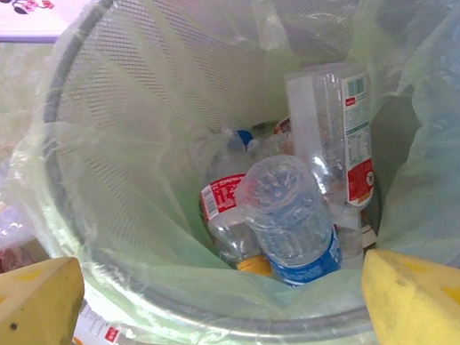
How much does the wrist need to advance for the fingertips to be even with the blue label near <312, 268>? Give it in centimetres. 13.9
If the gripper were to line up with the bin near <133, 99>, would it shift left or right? left
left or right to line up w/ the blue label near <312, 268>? right
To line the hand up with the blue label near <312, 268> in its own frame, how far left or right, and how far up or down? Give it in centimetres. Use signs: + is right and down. 7.7, 14.4
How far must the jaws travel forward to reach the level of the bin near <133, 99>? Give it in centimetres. 18.8
